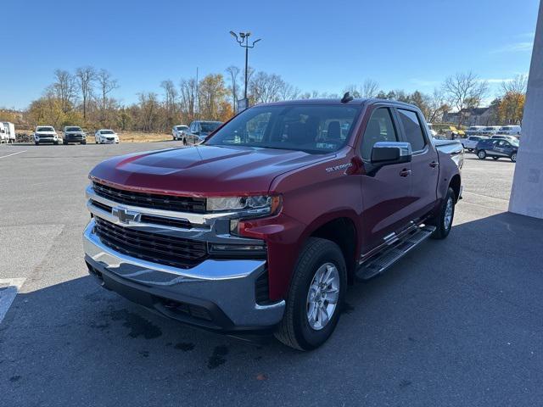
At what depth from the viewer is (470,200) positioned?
10.0 m

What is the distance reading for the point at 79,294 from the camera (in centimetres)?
387

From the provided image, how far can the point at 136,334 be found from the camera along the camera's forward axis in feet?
10.4

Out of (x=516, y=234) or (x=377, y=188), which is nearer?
(x=377, y=188)

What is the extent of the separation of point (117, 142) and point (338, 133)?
41.4m

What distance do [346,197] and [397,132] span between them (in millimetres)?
1602

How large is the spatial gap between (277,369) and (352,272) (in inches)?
43.8

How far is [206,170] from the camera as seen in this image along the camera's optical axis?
255 cm

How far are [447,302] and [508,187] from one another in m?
11.1

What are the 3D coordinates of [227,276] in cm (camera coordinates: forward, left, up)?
(229, 26, -44)

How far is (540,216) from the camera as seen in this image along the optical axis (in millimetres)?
8359

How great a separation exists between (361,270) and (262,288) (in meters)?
1.46

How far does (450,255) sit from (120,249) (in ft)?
14.7

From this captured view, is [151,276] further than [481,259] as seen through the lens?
No

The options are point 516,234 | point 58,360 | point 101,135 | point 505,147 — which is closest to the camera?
point 58,360

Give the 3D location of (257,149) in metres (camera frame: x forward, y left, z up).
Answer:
(3.39, 0.12, 0.48)

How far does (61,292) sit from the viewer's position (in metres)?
3.91

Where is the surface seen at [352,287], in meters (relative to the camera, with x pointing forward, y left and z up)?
(4.23, -0.89, -0.93)

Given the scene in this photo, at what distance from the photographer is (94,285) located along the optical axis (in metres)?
4.07

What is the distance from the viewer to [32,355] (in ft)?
9.39

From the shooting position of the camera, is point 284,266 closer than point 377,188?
Yes

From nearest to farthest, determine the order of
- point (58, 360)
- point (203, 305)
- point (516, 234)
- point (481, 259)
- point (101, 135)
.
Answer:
point (203, 305) < point (58, 360) < point (481, 259) < point (516, 234) < point (101, 135)

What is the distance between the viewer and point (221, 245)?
238cm
